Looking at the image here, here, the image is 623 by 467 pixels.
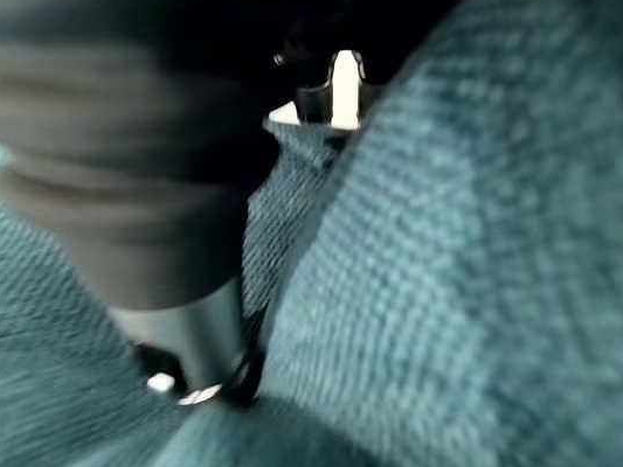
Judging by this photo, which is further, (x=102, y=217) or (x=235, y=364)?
(x=235, y=364)

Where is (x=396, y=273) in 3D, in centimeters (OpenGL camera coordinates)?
(1.5, -0.7, -6.7)

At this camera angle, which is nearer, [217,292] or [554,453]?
[554,453]

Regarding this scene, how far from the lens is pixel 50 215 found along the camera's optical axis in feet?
0.206

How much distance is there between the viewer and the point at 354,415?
72mm

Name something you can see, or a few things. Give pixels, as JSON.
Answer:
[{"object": "blue weave", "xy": [468, 298]}]

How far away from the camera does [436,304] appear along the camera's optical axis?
0.201 feet

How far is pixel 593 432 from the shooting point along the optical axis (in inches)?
1.76

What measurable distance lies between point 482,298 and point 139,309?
7.2 centimetres

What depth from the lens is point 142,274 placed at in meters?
0.077

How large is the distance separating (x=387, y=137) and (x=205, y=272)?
4.7 centimetres

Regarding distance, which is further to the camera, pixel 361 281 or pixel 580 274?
pixel 361 281

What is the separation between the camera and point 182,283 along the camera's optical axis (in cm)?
8.2

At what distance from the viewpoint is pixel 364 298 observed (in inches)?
2.77

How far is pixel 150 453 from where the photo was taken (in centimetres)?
9.0

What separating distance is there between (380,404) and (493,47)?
6.2 centimetres

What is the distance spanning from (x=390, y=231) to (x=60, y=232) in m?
0.061

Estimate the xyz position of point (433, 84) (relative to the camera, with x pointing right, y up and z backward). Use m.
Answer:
(0.020, 0.024, -0.061)
